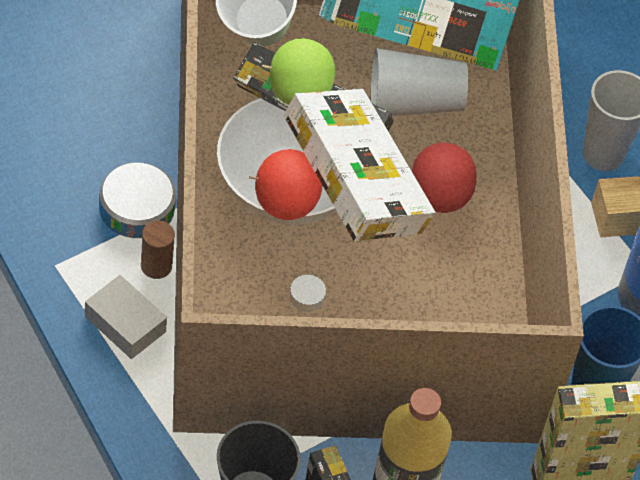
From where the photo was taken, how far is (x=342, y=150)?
2.576 meters

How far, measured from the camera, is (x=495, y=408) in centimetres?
253.3

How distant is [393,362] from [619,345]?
0.293 m

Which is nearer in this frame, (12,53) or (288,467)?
(288,467)

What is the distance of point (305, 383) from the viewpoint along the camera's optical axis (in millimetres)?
2484

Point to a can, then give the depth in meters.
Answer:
(136,198), 2.684 meters

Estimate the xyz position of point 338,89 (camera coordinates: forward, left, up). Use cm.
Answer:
(268.8, -2.1, 16.7)

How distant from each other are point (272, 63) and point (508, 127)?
331mm

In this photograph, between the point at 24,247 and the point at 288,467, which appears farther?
the point at 24,247

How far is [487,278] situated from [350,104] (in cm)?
25.5

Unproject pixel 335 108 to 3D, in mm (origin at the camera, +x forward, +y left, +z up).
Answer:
(2617, -17, 142)

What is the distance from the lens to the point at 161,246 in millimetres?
2617

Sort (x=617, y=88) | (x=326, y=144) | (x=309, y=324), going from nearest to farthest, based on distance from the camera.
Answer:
(x=309, y=324), (x=326, y=144), (x=617, y=88)

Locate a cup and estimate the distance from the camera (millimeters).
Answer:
[608,347], 2618 millimeters

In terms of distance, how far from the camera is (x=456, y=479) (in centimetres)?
256.4

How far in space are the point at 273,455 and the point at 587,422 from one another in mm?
330

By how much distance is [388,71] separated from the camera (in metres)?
2.759

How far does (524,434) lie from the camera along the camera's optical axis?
2579mm

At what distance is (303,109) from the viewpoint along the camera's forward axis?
102.28 inches
